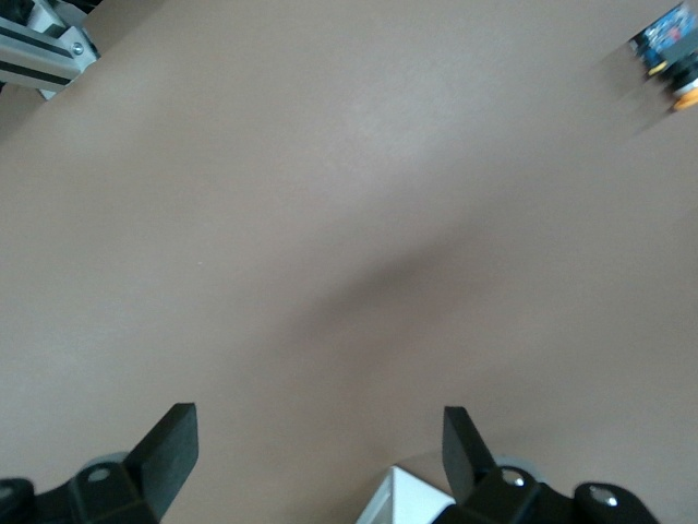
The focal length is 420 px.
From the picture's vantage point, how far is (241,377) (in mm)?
503

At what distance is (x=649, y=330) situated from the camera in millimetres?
442

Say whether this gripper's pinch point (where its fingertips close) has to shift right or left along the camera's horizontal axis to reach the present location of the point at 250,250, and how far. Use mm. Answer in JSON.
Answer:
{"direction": "left", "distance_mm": 101}

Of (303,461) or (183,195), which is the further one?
(303,461)

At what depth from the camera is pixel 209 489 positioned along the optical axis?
0.545 meters

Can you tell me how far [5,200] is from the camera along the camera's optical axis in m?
0.482

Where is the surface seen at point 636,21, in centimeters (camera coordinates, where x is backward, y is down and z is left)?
(-38.1, -22.0, -25.9)

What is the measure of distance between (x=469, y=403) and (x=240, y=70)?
17.19 inches

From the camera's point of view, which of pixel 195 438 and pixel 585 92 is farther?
pixel 585 92

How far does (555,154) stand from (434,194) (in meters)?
0.123

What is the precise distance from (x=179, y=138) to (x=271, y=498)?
452mm

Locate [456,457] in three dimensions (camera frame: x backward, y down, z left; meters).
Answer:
(-0.127, 0.059, -0.032)

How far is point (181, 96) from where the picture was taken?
437mm

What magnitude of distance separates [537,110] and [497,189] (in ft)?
0.269

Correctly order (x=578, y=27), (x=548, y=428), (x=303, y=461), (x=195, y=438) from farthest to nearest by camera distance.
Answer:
(x=303, y=461), (x=548, y=428), (x=578, y=27), (x=195, y=438)

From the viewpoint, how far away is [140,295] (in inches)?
19.38

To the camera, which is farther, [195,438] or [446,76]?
[446,76]

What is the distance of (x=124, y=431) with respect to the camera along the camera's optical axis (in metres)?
0.537

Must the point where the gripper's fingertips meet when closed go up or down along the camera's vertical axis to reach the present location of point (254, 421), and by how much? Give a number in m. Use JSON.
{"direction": "down", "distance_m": 0.134}

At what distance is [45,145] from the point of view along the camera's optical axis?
462 millimetres

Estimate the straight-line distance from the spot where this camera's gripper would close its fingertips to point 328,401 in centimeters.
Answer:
35.1

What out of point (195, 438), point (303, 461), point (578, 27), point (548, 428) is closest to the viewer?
point (195, 438)

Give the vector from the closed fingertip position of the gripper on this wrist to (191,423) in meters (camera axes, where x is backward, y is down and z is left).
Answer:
(0.017, -0.004, 0.045)

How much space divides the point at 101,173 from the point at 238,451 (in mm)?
367

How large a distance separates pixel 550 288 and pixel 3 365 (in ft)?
2.187

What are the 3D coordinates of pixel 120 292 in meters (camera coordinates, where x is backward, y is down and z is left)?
(-0.494, 0.033, 0.272)

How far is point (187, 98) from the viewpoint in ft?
1.432
